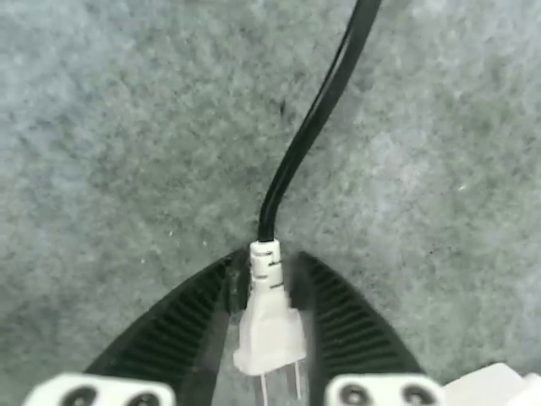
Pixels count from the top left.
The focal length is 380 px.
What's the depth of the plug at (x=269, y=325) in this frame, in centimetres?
around 12.5 cm
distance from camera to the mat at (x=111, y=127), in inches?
around 4.8 in
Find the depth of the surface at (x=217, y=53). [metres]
around 0.122 m
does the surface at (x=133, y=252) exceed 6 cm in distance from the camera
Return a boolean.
true
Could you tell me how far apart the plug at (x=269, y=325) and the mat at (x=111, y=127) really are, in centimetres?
around 8.1 cm
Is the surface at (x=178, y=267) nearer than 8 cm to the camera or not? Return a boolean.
false
